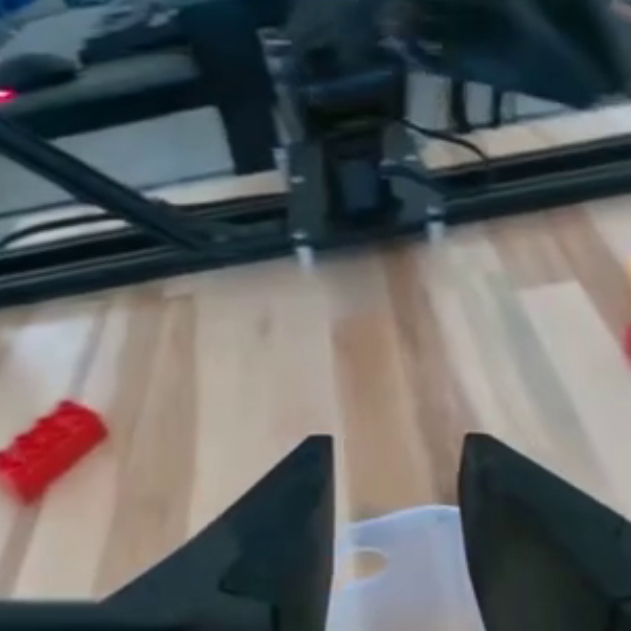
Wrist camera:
I'd like the distance from the camera to the red block near x=47, y=449.
A) 113.4 centimetres
B) 67.3 centimetres
C) 39.9 centimetres
C) 39.9 centimetres
How long is the red block near x=47, y=449, as best you can tell?
A) 6.3 centimetres
B) 0.9 centimetres
C) 1.7 centimetres
D) 3.2 centimetres
A) 6.3 centimetres
